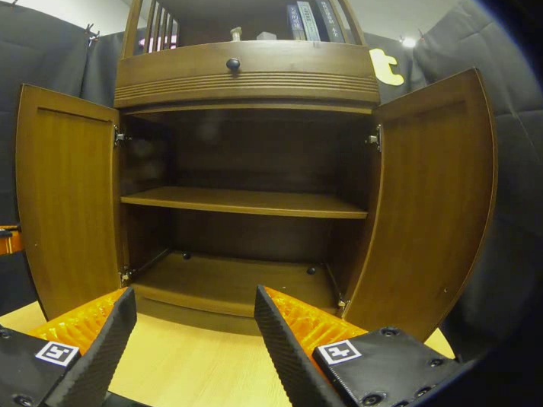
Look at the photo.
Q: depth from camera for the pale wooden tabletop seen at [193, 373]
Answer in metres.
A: 0.380 m.
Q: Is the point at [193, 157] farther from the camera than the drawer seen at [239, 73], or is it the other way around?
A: The point at [193, 157].
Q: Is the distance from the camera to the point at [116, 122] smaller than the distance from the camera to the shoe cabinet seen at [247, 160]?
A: Yes.
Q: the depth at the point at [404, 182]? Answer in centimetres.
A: 34.6 cm.
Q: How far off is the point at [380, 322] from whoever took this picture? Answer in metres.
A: 0.359 m.
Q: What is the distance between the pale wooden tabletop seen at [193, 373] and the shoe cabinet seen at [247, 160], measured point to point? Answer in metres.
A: 0.709 m.
